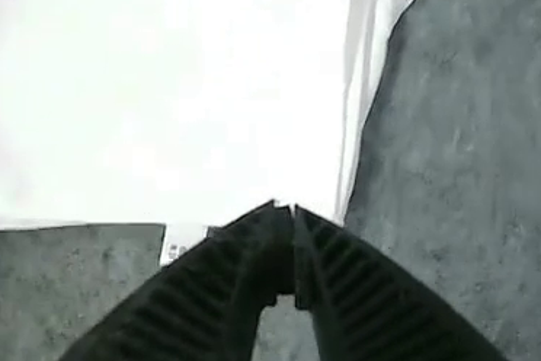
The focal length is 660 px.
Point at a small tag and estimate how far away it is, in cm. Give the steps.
Position in the image: (178, 235)
Edge pixels: (160, 251), (196, 224)
Size in the image = √((196 − 160)² + (251 − 224)²) = 45 px
Actual size ≈ 1.7 cm
Distance = focal length × actual size ÷ size in the image = 660 × 1.7 ÷ 45 = 24.9 cm
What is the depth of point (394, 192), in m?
0.252
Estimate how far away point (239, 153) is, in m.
0.243
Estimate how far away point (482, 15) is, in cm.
24.3
